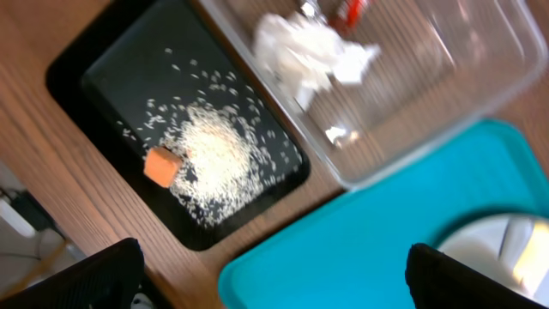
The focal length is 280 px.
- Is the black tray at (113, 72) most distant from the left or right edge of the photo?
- Right.
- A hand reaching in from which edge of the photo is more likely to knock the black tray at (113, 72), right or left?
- Left.
